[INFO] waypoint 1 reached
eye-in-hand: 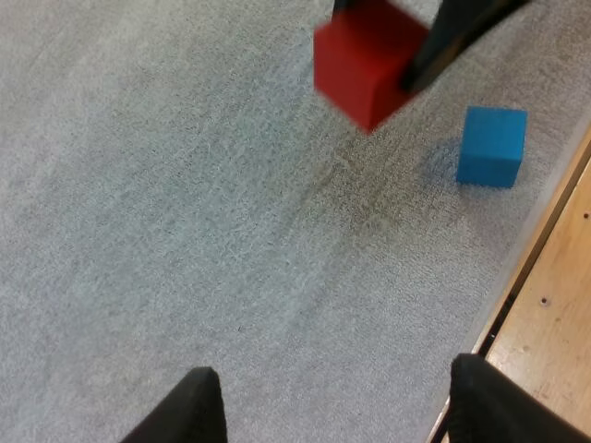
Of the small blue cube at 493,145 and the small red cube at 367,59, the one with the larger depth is the small blue cube.
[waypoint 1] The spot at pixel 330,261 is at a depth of 0.408 meters.
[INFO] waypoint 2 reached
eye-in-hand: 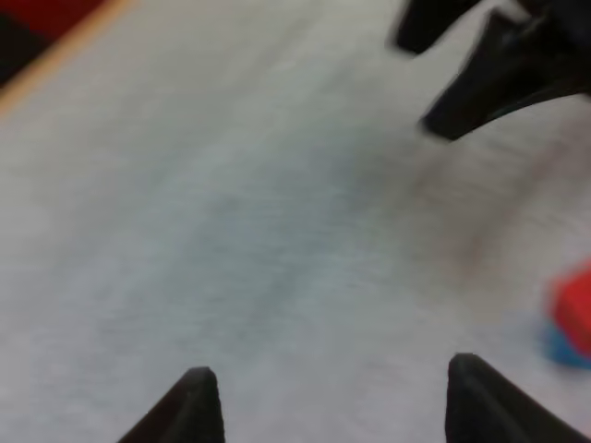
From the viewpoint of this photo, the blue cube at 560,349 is 0.388 meters away.
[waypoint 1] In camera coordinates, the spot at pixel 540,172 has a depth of 0.406 meters.
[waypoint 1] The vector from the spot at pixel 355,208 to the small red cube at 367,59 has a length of 0.192 meters.
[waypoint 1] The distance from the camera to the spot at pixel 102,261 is 0.440 meters.
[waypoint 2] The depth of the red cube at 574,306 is 0.363 meters.
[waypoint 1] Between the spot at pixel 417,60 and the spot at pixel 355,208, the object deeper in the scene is the spot at pixel 355,208.
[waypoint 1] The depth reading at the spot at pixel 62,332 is 0.424 meters.
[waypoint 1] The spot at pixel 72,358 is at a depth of 0.415 meters.
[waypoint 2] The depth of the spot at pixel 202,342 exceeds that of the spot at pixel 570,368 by 0.062 meters.
